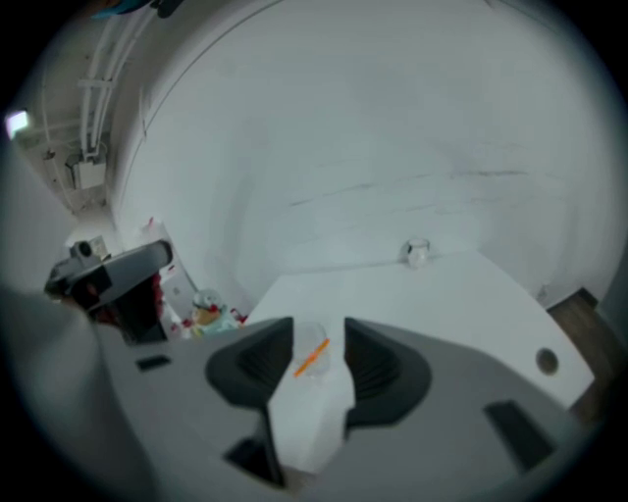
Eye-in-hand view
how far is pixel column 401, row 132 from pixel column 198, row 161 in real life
952 mm.

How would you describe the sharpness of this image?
The image is somewhat soft and blurry overall.

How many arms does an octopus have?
An octopus has eight arms.

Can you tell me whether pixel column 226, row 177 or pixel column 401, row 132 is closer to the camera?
Pixel column 401, row 132.

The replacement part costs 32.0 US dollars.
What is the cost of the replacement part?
The replacement part costs 32.0 US dollars.

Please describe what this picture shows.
A wide-angle view shows a gripper with dark fingers over a white table against a white wall, with a thin orange item between the fingers, a small clear container farther back, and assorted colourful items to the left.

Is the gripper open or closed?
It is open.

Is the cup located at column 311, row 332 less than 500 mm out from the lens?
Yes.

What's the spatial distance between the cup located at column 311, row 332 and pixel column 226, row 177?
739 mm.

